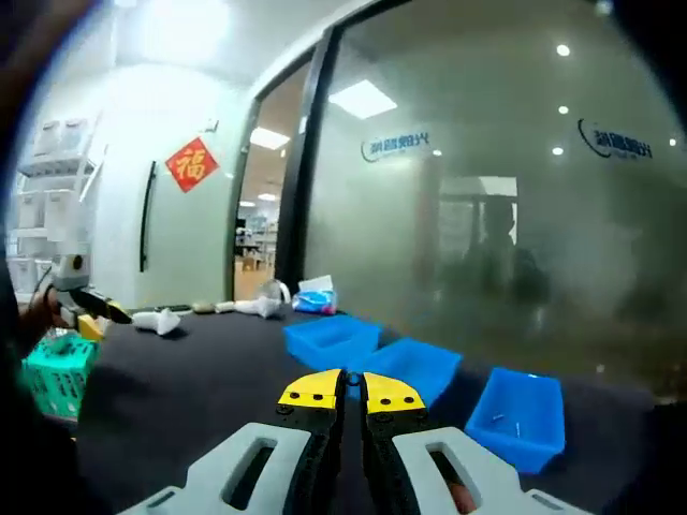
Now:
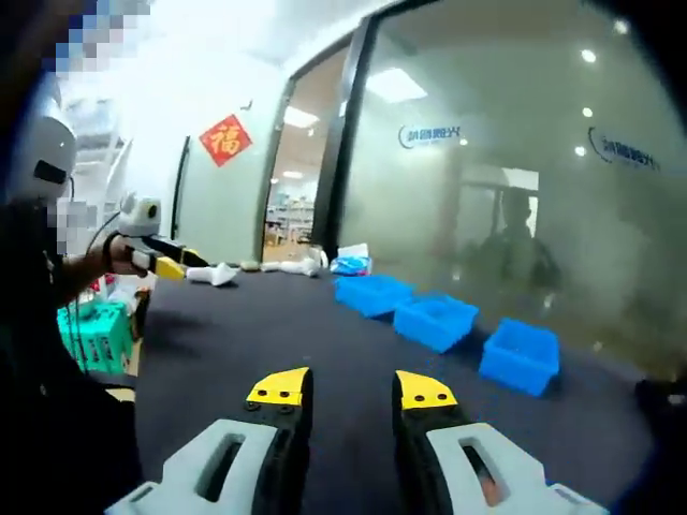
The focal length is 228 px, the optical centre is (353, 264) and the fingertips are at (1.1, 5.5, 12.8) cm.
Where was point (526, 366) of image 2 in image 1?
[525, 448]
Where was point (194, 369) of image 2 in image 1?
[134, 438]
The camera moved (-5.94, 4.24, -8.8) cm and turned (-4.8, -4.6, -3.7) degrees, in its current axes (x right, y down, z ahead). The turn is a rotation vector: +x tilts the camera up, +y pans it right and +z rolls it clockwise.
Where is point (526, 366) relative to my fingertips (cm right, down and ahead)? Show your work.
Match in image 1: (525, 448)
Lens distortion: too large to triangulate
Depth by eye ≈ 21.3 cm
Right of the camera ≈ 22.7 cm
Down from the camera ≈ 13.4 cm
Offset = (right, down, depth) − fingertips = (22.7, 13.4, 21.3) − (1.1, 5.5, 12.8) = (21.6, 7.9, 8.5) cm
Would closing now pinch that exact spot? no
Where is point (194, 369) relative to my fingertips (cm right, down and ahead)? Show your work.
Match in image 1: (134, 438)
Lens distortion: too large to triangulate
Depth by eye ≈ 19.6 cm
Right of the camera ≈ -18.5 cm
Down from the camera ≈ 12.2 cm
Offset = (right, down, depth) − fingertips = (-18.5, 12.2, 19.6) − (1.1, 5.5, 12.8) = (-19.6, 6.7, 6.8) cm
Would closing now pinch that exact spot? no
